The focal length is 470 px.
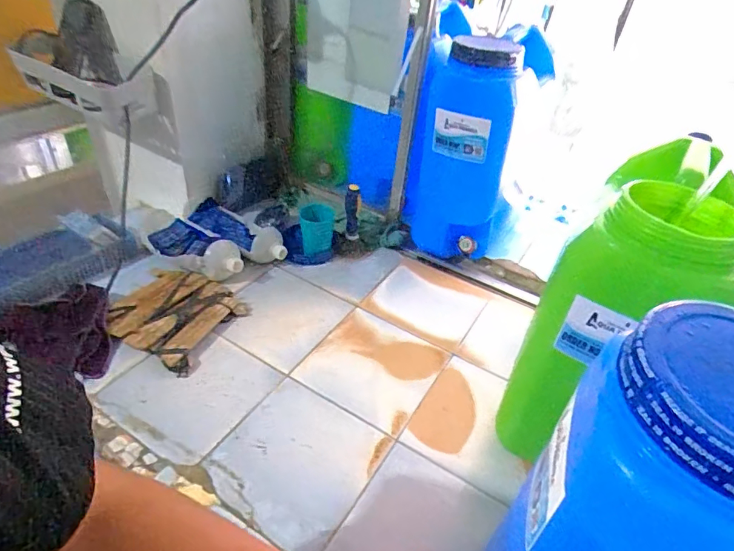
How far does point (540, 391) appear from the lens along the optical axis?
584 mm

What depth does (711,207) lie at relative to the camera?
0.454 metres

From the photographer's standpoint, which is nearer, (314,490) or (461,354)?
(314,490)

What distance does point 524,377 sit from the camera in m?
0.602

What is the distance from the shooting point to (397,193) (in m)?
1.010

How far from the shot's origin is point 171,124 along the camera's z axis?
908 mm

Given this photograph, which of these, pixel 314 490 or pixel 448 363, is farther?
pixel 448 363

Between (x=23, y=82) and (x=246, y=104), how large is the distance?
38.5cm

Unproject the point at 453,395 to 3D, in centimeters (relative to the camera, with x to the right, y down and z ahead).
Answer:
(13.9, 19.1, 75.2)

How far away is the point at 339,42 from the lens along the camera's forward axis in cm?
87.9

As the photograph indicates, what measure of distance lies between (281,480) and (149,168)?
2.448 feet

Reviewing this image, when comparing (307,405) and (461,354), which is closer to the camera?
(307,405)

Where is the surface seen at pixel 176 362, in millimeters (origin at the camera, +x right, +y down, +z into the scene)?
(-294, 135, 747)

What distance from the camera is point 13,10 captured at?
82.8cm

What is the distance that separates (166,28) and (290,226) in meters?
0.406

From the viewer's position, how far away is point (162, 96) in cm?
87.3

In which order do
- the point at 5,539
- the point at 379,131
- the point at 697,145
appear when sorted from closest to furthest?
the point at 5,539 < the point at 697,145 < the point at 379,131

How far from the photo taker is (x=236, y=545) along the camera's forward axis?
1.282ft

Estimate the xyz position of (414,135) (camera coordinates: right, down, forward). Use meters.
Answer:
(0.097, -0.285, 0.958)

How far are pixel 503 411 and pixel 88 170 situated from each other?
3.459 feet

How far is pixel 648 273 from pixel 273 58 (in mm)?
743

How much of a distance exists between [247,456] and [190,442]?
3.22 inches

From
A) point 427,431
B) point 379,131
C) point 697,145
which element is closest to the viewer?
point 697,145
